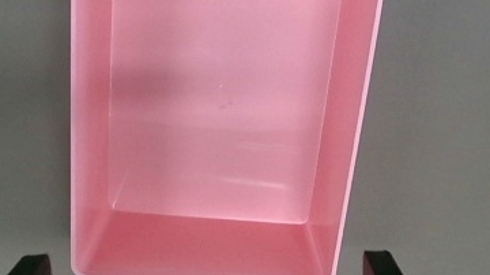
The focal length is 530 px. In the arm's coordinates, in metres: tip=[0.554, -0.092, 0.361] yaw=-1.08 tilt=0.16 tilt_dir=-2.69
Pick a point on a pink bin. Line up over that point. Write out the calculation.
Pink bin: at (219, 108)
Spot straight below the gripper: (230, 28)
Offset right in the image ≈ -0.012 m
Offset up in the image ≈ -0.083 m
Image right, in the arm's axes = (cos(yaw), sin(yaw)) = (cos(-1.08), sin(-1.08)) = (0.471, -0.882)
Image up, in the arm's axes = (-sin(yaw), cos(yaw)) = (0.882, 0.471)
Move = offset right × image right + offset up × image up = -0.012 × (0.471, -0.882) + (-0.083) × (0.882, 0.471) = (-0.079, -0.029) m
Goal = tip + move = (0.554, -0.092) + (-0.079, -0.029) = (0.475, -0.121) m
Length of the move = √((-0.079)² + (-0.029)²) = 0.084 m
Lined up to begin with (within 0.02 m)? 0.084 ≥ 0.02, so no
